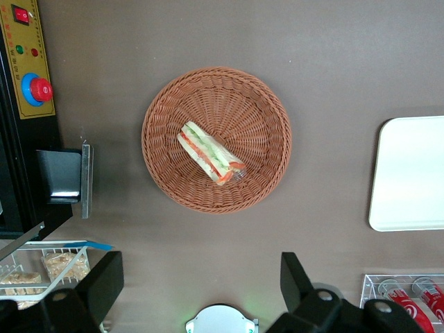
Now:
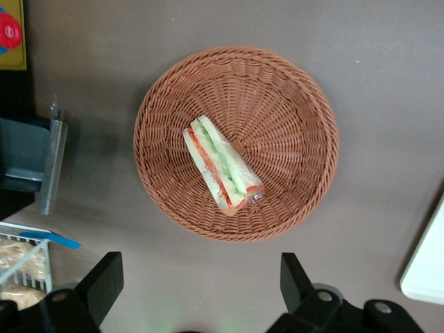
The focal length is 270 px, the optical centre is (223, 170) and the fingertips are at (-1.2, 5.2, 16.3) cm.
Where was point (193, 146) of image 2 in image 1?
[186, 144]
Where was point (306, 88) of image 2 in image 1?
[256, 86]
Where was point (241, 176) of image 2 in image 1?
[223, 156]
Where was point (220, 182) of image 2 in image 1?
[210, 163]
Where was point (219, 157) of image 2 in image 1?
[206, 146]
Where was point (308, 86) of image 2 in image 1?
[257, 85]
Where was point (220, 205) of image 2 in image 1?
[213, 178]
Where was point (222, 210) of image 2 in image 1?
[215, 183]
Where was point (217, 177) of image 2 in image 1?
[207, 160]
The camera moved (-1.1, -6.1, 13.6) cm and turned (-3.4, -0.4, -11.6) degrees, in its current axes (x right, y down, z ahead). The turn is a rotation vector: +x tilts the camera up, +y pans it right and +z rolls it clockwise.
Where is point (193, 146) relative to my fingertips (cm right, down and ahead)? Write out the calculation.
Same point in image 1: (186, 144)
Lens distortion: small
Corrected for the turn = (186, 144) rotated by (3.4, 0.4, 11.6) degrees = (195, 121)
Shift in y = 121 − 146 = -25 px
Pixels from centre = 121 − 170 = -49 px
Depth = (focal length × move down − pixels from centre × move ahead) ÷ shift = (270 × (-6.1) − (-49) × 13.6) ÷ (-25) = (-1647 − (-666.4)) ÷ (-25) = -980.6 ÷ (-25) = 39.2 cm
Right of the camera = (x − centre x) × depth ÷ focal length = (193 − 223) × 39.2 ÷ 270 = -4.4 cm
Down from the camera = (y − centre y) × depth ÷ focal length = (146 − 170) × 39.2 ÷ 270 = -3.5 cm
From the fingertips = (right, down, depth) − fingertips = (-4.4, -3.5, 39.2) − (-1.2, 5.2, 16.3) = (-3.2, -8.7, 22.9) cm
Would closing now pinch that exact spot? no
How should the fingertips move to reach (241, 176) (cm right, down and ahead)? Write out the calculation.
Same point in image 1: (223, 156)
Lens distortion: small
Corrected for the turn = (223, 156) rotated by (3.4, 0.4, 11.6) degrees = (229, 140)
Shift in y = 140 − 176 = -36 px
Pixels from centre = 140 − 170 = -30 px
Depth = (focal length × move down − pixels from centre × move ahead) ÷ shift = (270 × (-6.1) − (-30) × 13.6) ÷ (-36) = (-1647 − (-408)) ÷ (-36) = -1239 ÷ (-36) = 34.4 cm
Right of the camera = (x − centre x) × depth ÷ focal length = (241 − 223) × 34.4 ÷ 270 = 2.3 cm
Down from the camera = (y − centre y) × depth ÷ focal length = (176 − 170) × 34.4 ÷ 270 = 0.8 cm
From the fingertips = (right, down, depth) − fingertips = (2.3, 0.8, 34.4) − (-1.2, 5.2, 16.3) = (3.5, -4.4, 18.1) cm
Would closing now pinch that exact spot? no
